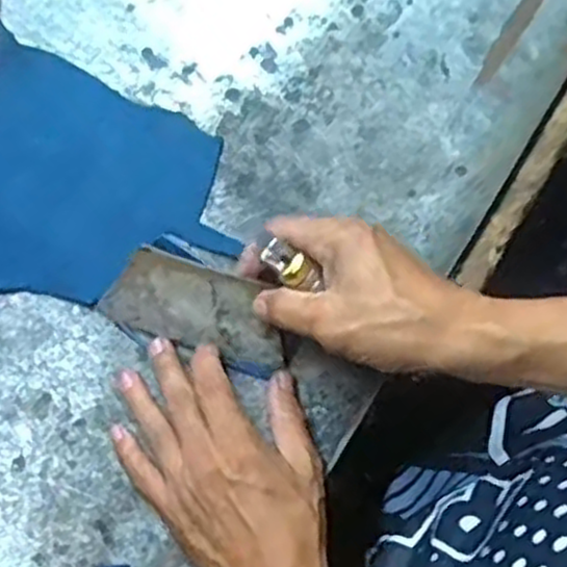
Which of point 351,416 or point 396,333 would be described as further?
point 351,416

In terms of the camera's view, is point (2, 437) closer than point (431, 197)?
Yes

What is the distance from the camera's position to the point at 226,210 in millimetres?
519

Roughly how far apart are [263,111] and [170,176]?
3.06 inches

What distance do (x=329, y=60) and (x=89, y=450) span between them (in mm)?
306

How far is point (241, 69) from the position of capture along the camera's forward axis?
1.819ft

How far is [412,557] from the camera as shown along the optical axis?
15.81 inches

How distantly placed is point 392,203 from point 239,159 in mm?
105

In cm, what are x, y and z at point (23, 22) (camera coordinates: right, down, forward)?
(-18.0, -18.0, 55.3)

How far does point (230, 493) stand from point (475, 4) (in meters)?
0.38

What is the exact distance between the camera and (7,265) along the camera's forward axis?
499mm

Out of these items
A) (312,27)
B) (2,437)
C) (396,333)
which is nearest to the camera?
(396,333)

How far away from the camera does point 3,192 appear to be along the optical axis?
1.682 ft

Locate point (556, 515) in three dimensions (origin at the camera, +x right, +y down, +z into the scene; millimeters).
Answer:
(112, 96, 324)

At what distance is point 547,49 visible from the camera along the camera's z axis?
551 mm

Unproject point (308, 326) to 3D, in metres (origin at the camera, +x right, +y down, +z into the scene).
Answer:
(0.013, 0.022, 0.409)

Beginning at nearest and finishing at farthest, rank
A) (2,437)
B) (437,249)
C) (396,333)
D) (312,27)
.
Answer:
(396,333), (2,437), (437,249), (312,27)

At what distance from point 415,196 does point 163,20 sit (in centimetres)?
21.6

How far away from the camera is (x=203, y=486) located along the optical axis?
0.42m

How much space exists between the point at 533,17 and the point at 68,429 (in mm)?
417

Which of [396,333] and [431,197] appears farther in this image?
[431,197]

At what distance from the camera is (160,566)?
0.45m

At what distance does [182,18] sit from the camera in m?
0.57
